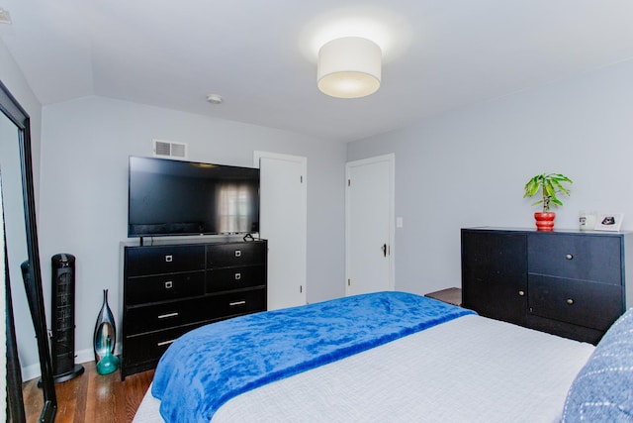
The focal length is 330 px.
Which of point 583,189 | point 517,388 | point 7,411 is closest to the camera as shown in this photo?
point 517,388

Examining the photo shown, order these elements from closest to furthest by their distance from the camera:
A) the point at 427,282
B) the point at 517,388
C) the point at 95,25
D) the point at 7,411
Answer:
1. the point at 517,388
2. the point at 7,411
3. the point at 95,25
4. the point at 427,282

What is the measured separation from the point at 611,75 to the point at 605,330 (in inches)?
68.4

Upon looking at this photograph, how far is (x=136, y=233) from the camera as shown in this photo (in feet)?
9.03

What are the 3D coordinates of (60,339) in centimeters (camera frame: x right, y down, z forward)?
(-199, 99, 253)

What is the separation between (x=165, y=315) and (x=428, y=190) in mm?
2832

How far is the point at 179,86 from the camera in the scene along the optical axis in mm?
2656

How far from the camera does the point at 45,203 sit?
2680 millimetres

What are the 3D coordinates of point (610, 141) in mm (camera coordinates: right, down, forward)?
(2083, -497, 2303)

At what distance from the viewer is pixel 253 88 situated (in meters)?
2.69

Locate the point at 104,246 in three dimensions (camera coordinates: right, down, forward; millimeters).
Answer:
(-1908, 311, 2926)

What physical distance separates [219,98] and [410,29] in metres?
1.78

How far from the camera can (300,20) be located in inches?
68.2

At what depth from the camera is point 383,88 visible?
268 centimetres

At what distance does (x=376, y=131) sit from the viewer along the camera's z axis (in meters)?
4.00

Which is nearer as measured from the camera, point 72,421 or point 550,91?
point 72,421

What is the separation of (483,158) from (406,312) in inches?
76.6

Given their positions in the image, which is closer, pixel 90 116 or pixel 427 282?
pixel 90 116

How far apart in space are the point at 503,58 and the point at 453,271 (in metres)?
1.96

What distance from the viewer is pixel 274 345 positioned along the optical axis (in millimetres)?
1382

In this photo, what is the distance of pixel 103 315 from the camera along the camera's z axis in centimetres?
275

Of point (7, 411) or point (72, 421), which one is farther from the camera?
point (72, 421)

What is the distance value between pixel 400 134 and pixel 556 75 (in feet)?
5.30
